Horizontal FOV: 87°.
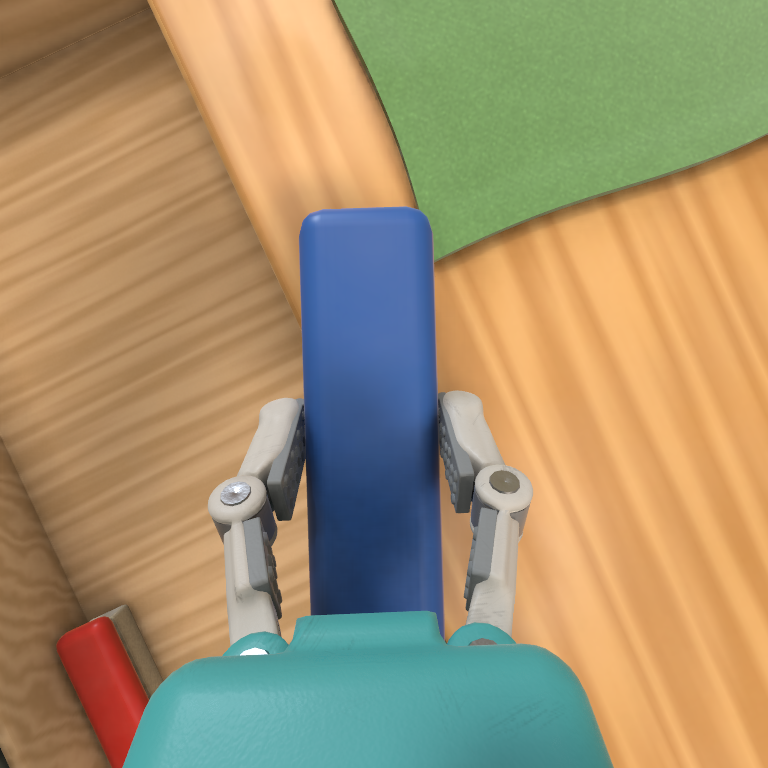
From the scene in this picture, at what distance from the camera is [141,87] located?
32.7 cm

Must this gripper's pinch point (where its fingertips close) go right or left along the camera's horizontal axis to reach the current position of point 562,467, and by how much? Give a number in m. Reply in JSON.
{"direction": "right", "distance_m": 0.081}

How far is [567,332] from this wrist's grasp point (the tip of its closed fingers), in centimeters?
10.6

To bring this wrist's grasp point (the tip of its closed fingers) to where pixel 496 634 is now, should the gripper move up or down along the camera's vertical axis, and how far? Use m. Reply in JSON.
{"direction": "down", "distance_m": 0.026}

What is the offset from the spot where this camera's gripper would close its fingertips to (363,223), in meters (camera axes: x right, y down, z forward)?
(-0.002, -0.059, -0.008)

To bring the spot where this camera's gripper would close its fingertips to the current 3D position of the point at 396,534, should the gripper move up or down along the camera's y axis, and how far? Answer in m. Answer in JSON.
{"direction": "down", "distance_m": 0.027}

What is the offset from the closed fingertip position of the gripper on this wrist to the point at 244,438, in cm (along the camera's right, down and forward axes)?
(-11.1, 3.0, 21.0)

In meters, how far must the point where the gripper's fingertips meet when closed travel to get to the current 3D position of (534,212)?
0.120

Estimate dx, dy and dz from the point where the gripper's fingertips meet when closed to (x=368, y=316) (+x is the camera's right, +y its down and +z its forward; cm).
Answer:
(-0.1, -3.3, -0.8)

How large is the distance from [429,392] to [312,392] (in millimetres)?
33

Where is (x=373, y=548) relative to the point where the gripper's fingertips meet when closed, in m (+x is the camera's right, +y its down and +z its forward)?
(0.001, 0.031, -0.008)

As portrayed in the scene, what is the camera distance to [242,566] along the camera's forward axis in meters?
0.077

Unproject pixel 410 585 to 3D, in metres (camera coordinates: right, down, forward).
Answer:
(0.007, 0.056, 0.112)

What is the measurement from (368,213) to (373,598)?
10.8cm

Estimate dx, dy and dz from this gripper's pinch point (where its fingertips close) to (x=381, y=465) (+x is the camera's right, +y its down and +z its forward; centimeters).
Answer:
(0.3, 0.8, -0.8)

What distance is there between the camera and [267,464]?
0.326 feet

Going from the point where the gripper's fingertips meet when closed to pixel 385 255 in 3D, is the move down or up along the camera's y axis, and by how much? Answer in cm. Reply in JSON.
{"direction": "up", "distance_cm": 5.0}

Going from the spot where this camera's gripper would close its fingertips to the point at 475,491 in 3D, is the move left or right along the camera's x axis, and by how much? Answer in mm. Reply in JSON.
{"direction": "right", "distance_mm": 25}

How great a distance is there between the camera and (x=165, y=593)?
1.083ft
